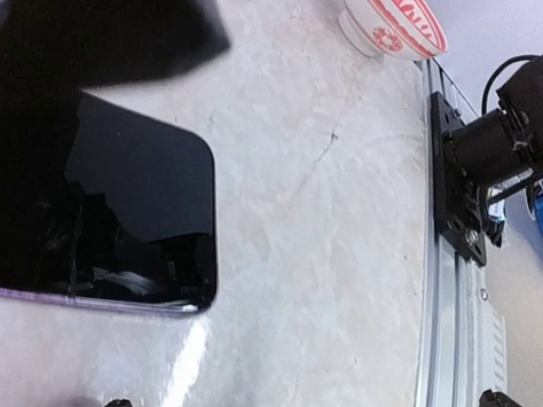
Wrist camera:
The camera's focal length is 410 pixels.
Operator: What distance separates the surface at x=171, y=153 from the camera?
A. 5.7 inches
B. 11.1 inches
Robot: A. 5.7 inches
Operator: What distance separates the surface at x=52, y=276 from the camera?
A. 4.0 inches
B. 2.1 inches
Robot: A. 4.0 inches
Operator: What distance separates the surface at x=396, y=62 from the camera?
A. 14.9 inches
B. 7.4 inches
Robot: A. 14.9 inches
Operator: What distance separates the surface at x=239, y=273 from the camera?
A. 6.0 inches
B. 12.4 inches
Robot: A. 6.0 inches
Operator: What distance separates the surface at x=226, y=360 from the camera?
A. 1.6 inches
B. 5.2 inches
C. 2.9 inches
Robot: B. 5.2 inches
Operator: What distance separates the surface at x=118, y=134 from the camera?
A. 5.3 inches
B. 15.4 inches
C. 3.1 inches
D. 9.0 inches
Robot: A. 5.3 inches
